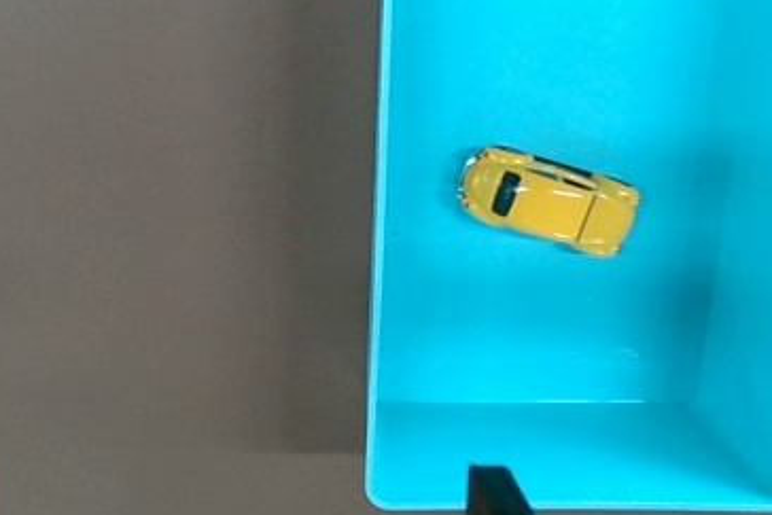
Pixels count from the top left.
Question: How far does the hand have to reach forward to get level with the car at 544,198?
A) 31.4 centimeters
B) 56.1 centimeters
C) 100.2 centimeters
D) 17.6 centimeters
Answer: A

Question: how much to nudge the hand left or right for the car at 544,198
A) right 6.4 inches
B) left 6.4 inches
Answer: A

